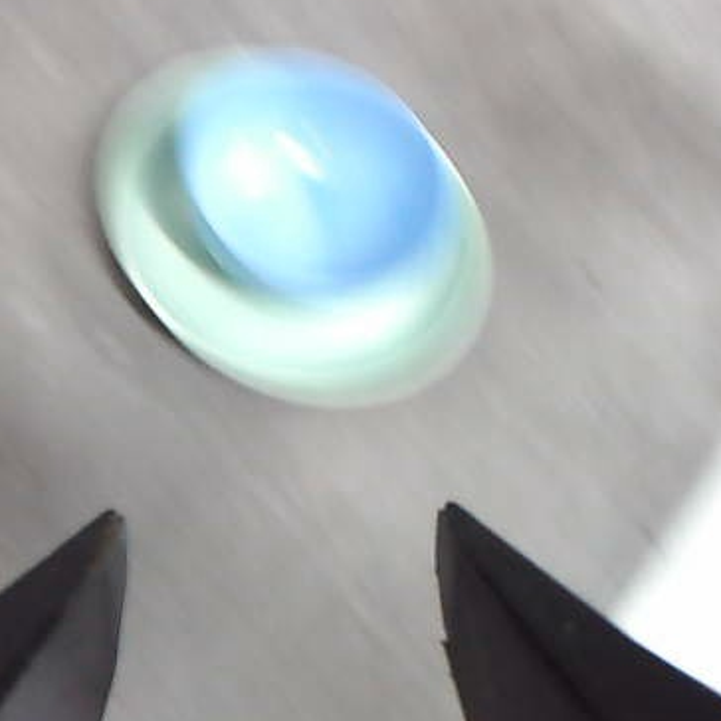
Query: Left or right: which way must the jaws travel to line up with the plate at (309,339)?
Result: right
Query: Say how far the tool tip is from the bowl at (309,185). No need to be exact.
Result: about 15 inches
Query: In the approach direction, what's the distance between the fingertips and the plate? No need to be exact.
Result: about 12 inches
